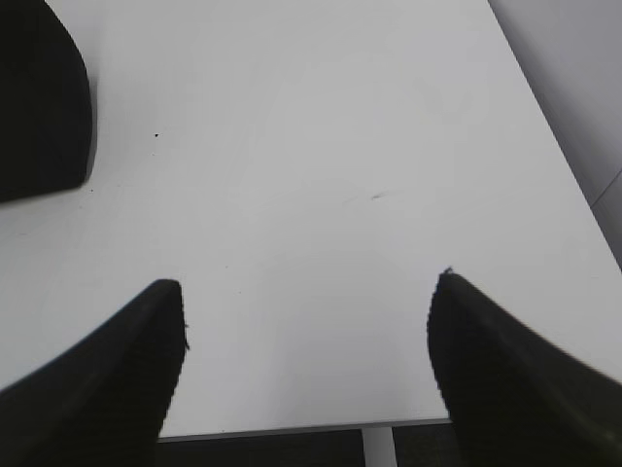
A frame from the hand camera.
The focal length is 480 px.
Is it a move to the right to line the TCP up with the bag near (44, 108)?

Nope

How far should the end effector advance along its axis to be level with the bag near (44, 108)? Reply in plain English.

In the gripper's forward direction, the gap from the tips to the bag near (44, 108) measures 0.268 meters.

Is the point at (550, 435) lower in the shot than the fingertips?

Yep.

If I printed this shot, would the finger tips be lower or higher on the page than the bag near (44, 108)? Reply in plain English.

In the shot, the finger tips appear lower than the bag near (44, 108).

